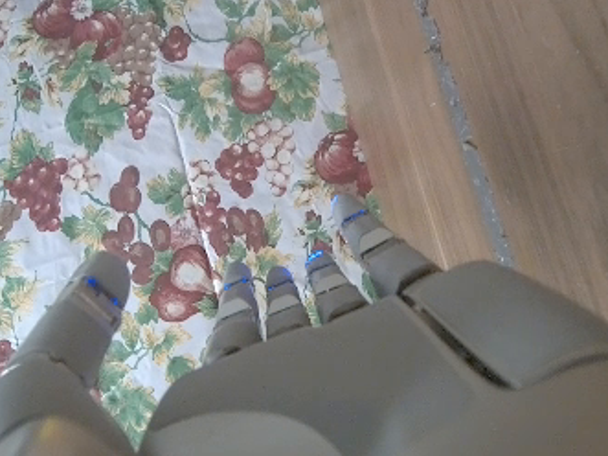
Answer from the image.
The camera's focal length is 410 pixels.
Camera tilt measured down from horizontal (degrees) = 3
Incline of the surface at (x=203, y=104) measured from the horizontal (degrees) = 88
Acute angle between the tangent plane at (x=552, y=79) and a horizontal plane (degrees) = 0
